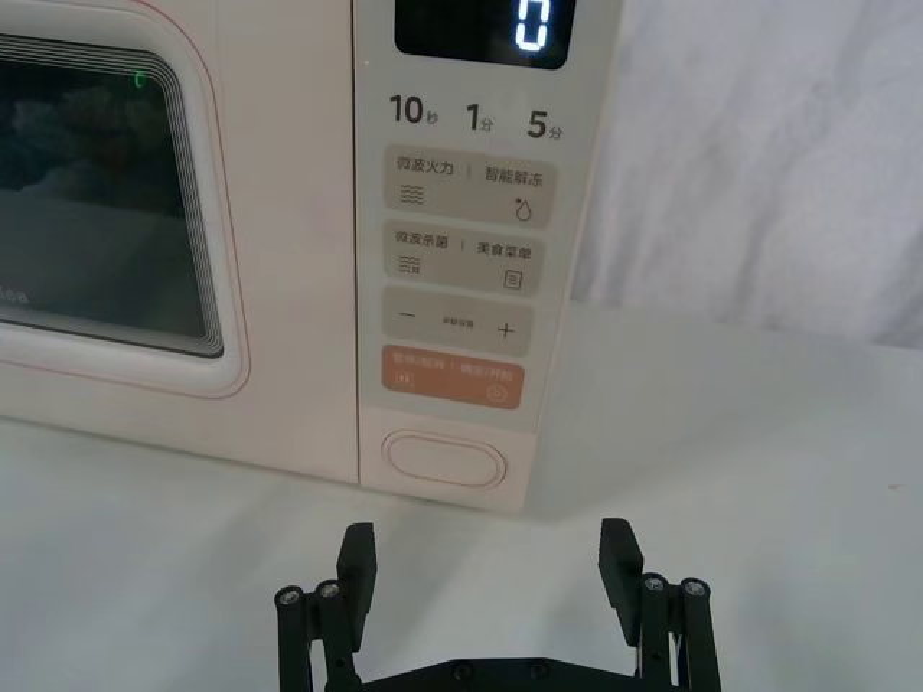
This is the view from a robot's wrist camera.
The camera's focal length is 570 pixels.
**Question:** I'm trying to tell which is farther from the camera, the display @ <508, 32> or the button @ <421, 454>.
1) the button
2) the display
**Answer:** 1) the button

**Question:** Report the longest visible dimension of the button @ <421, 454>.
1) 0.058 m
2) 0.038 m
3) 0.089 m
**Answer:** 1) 0.058 m

